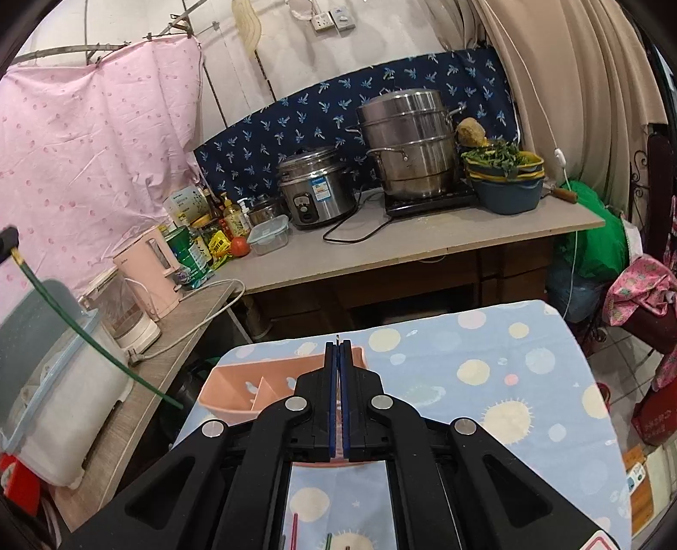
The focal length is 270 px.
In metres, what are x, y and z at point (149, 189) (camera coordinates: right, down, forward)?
(-0.788, -0.368, 0.869)

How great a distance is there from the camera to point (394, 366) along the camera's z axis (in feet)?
1.247

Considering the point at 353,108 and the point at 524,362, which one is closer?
the point at 524,362

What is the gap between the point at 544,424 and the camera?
0.671 ft

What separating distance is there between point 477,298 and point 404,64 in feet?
3.043

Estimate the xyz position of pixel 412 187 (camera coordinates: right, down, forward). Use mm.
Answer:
(214, -257, 726)

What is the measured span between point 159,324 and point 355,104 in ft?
3.426

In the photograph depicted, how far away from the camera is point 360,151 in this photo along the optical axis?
1.032 metres

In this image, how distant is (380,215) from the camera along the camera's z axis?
85.7 cm

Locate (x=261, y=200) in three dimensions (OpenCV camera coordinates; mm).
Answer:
(-340, -332, 1112)

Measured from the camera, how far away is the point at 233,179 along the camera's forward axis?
1.174 metres

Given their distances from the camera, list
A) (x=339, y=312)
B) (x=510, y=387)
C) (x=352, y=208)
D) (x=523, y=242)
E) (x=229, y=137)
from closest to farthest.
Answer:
(x=510, y=387) < (x=523, y=242) < (x=339, y=312) < (x=352, y=208) < (x=229, y=137)

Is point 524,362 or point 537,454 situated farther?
point 524,362

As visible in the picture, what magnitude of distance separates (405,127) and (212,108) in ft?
3.355

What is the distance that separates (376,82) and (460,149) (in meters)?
0.433

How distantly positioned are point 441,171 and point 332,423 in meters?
0.770

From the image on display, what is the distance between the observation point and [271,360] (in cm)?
26.9

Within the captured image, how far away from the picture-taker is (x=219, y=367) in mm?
282

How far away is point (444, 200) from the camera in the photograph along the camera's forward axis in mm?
712

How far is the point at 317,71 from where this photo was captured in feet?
3.044

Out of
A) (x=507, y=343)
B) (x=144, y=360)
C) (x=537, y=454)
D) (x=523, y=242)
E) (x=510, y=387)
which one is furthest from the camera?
(x=523, y=242)

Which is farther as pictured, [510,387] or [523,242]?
[523,242]

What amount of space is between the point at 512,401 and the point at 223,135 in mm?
1351
